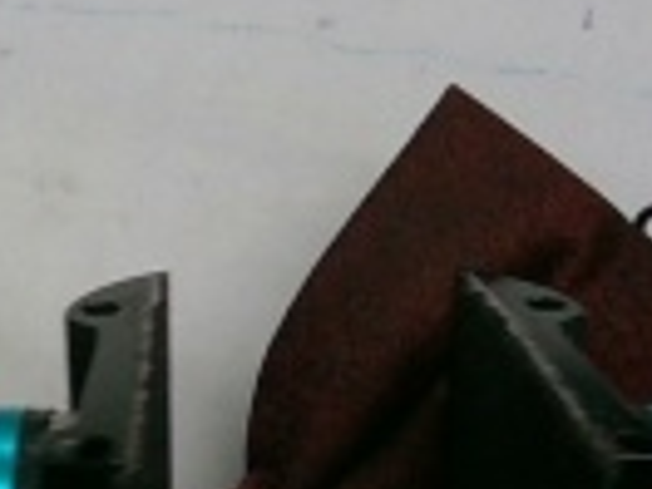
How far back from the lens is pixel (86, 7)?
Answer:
6.7 inches
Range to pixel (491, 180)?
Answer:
4.6 inches
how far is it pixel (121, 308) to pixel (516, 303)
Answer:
1.3 inches
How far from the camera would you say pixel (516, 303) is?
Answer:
3.7 inches
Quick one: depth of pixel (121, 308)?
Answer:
3.6 inches
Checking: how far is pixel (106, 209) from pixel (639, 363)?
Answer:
2.9 inches
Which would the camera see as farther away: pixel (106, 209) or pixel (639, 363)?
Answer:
pixel (106, 209)
